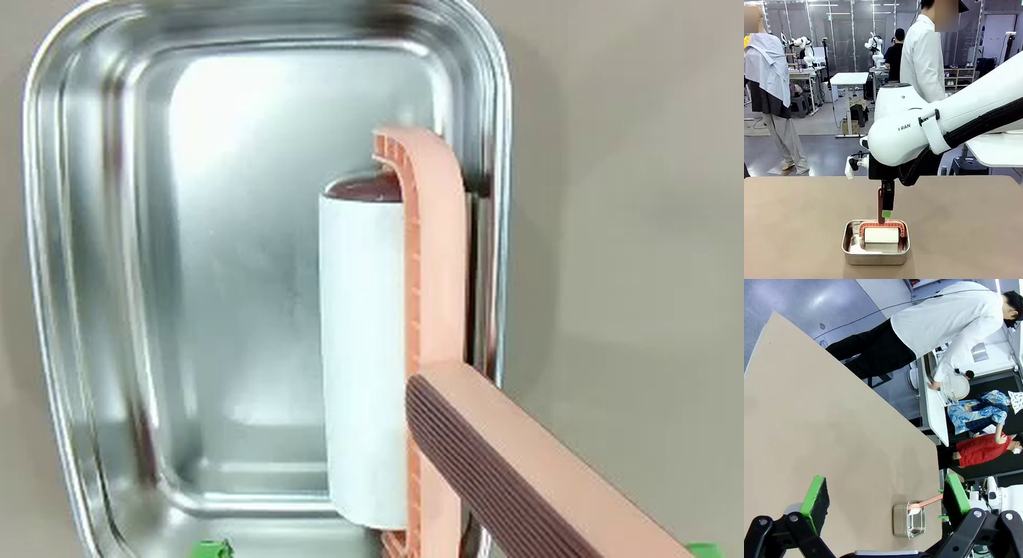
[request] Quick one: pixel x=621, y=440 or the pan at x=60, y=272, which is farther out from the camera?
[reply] pixel x=621, y=440
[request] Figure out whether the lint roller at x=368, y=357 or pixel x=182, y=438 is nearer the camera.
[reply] lint roller at x=368, y=357
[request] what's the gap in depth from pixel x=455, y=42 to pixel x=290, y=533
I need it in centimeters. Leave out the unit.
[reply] 4.4
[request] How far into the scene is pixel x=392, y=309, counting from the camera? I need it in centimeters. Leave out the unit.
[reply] 20.9
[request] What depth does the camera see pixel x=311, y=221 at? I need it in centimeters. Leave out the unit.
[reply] 25.2
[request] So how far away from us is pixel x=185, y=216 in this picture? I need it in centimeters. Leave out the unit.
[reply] 25.2
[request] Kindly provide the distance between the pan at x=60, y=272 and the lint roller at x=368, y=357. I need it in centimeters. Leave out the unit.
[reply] 9.2
